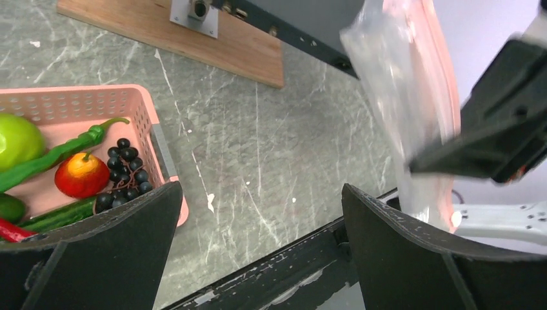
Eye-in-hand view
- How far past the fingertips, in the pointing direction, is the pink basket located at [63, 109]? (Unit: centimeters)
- 19.8 cm
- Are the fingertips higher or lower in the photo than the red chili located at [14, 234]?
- Higher
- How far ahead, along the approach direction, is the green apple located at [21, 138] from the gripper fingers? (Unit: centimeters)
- 12.9 cm
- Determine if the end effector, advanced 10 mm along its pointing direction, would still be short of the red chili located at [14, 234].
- Yes
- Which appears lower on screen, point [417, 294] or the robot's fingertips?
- Point [417, 294]
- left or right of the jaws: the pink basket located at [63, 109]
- Left
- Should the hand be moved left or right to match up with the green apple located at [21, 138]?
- Left
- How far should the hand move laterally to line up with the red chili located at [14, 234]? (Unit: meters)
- Left: 0.261 m
